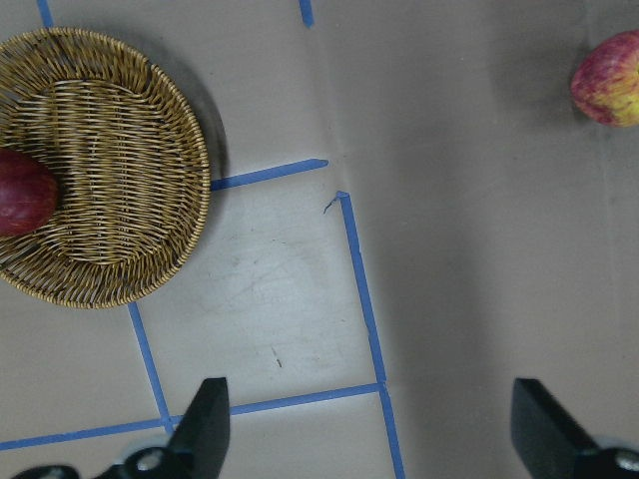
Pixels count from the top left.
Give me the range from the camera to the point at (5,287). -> 47.1 cm.
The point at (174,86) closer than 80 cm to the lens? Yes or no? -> Yes.
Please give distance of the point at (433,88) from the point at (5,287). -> 46.6 cm.
